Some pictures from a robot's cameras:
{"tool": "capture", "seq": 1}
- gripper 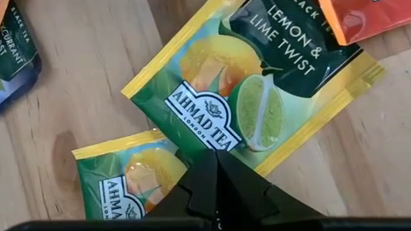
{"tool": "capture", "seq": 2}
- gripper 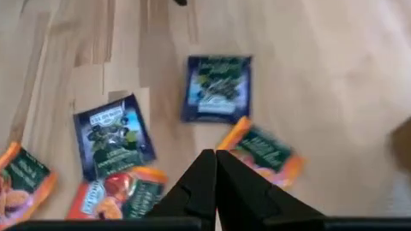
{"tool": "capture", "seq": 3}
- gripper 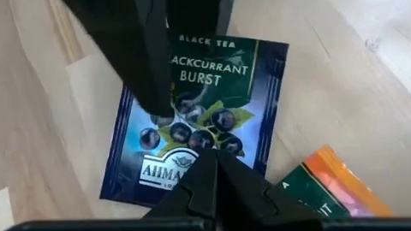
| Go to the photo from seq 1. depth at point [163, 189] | 4.2 inches. |
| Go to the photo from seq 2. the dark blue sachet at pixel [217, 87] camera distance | 10.8 inches. |
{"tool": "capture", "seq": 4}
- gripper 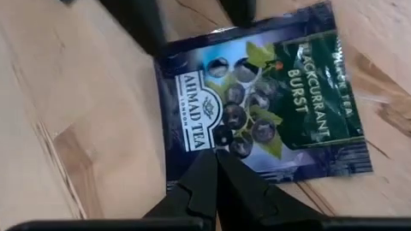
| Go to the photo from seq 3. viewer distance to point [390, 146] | 4.4 inches. |
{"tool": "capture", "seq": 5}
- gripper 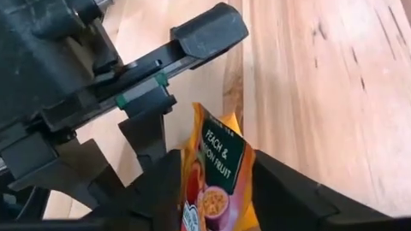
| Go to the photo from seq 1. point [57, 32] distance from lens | 5.0 inches. |
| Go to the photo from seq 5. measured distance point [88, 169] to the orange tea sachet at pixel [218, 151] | 3.1 inches. |
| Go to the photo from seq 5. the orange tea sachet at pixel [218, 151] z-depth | 4.0 inches. |
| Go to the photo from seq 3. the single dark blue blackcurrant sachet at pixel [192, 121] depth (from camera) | 4.8 inches. |
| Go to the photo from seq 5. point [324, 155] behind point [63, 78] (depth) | 2.0 inches. |
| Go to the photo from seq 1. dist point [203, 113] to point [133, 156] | 1.3 inches. |
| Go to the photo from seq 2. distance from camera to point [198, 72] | 11.1 inches. |
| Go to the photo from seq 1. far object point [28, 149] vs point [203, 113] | Point [28, 149]. |
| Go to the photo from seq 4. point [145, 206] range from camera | 4.4 inches. |
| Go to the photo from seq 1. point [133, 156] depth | 4.4 inches. |
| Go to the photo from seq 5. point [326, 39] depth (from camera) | 6.1 inches. |
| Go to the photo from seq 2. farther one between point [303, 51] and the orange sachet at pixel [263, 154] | Point [303, 51]. |
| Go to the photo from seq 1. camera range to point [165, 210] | 2.4 inches. |
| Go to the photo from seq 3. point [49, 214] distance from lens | 4.7 inches. |
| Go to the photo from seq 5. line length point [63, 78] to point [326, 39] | 5.4 inches. |
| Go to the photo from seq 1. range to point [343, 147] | 3.9 inches. |
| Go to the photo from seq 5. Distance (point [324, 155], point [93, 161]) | 4.6 inches. |
